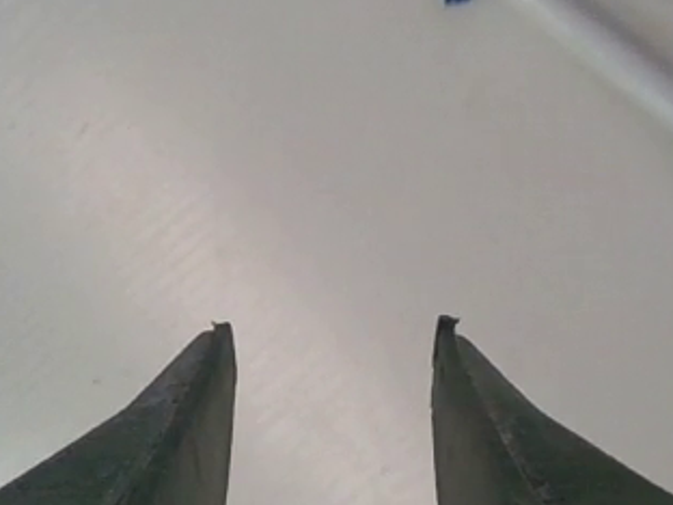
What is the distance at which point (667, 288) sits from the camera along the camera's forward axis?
0.253 metres

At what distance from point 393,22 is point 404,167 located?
40mm

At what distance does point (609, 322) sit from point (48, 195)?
17.4 centimetres

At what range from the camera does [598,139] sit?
250mm

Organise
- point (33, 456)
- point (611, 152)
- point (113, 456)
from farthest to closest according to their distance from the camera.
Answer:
point (33, 456)
point (611, 152)
point (113, 456)

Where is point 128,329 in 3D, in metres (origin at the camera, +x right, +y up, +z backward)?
(-0.066, -0.024, -0.296)

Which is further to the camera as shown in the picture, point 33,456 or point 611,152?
point 33,456

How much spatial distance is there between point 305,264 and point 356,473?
6.7 cm

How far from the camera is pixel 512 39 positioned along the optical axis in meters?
0.250

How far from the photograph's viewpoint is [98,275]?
295 mm

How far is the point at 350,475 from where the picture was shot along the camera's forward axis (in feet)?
0.941

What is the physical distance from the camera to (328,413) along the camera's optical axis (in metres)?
0.285

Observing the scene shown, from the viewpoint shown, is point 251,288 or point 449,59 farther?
point 251,288

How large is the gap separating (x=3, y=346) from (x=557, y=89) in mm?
195

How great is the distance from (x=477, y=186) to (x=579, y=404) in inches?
2.70

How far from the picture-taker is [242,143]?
0.275 meters

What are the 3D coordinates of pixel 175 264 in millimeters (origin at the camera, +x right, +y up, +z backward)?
(-49, -4, -288)

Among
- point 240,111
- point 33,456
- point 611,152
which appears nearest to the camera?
point 611,152

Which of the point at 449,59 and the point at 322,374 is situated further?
the point at 322,374

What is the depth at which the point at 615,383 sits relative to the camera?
261 millimetres

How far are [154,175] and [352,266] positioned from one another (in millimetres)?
67

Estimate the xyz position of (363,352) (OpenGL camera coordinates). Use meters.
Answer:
(0.008, -0.030, -0.278)

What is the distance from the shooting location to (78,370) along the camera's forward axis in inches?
11.94
